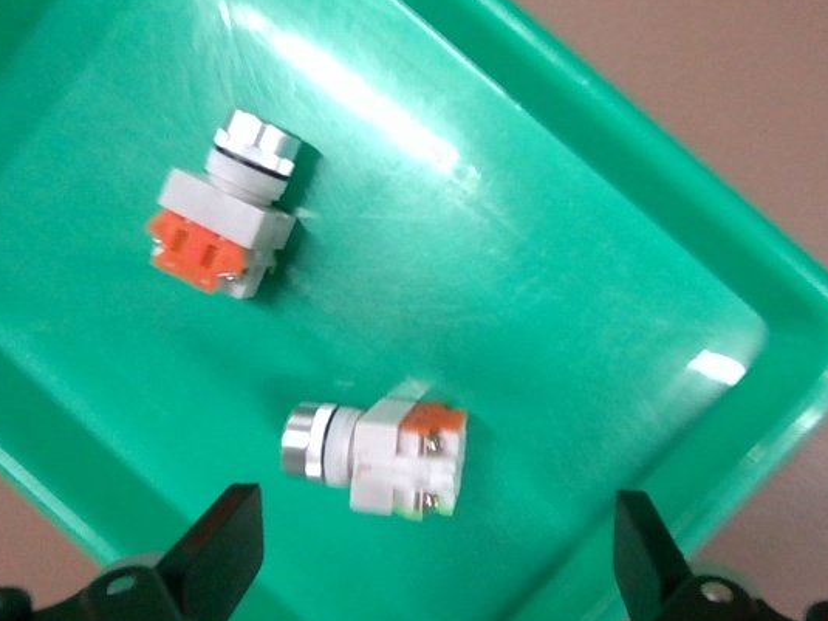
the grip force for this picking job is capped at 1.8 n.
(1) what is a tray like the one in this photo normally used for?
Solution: it's normally used for holding or carrying small items and keeping them together.
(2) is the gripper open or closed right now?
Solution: the gripper is open, with its two black fingers spread well apart.
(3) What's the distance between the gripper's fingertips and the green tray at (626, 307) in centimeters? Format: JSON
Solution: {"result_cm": 10.8}
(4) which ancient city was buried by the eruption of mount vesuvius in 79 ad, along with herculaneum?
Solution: pompeii
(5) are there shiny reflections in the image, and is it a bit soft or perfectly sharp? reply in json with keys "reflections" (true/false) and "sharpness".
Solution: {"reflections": true, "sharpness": "a bit soft"}
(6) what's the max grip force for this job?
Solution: the max grip force is 1.8 n.
